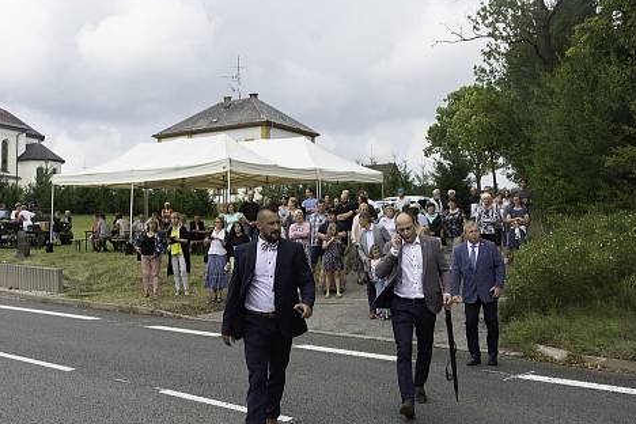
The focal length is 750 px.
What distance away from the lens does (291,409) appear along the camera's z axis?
670 cm

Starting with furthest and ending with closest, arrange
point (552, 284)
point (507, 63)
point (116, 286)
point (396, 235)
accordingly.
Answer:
point (507, 63) → point (116, 286) → point (552, 284) → point (396, 235)

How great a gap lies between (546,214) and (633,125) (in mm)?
3195

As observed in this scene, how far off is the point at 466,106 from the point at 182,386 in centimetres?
4843

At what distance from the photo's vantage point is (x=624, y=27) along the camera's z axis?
1860 cm

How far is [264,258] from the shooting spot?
583 cm

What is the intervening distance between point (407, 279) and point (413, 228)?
522 millimetres

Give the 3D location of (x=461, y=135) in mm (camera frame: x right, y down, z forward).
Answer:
(10173, -5457, 53525)

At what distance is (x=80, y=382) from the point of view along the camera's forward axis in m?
7.88

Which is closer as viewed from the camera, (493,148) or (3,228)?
(3,228)

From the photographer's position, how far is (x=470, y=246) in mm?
9280

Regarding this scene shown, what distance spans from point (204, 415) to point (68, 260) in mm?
16184

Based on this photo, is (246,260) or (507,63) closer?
(246,260)

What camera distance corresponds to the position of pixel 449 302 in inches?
270

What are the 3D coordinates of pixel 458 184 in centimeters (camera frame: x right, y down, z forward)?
(1027, -204, 5513)

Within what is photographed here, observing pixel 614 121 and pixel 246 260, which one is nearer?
pixel 246 260

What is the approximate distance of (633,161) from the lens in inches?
688

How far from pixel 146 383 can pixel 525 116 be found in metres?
23.4

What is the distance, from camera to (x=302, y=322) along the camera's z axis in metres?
5.84

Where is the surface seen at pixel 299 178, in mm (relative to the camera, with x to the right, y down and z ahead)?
(-533, -960, 21639)

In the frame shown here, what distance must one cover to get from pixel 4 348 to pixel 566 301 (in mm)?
7753

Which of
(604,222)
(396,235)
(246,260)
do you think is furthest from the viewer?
(604,222)

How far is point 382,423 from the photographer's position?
623 centimetres
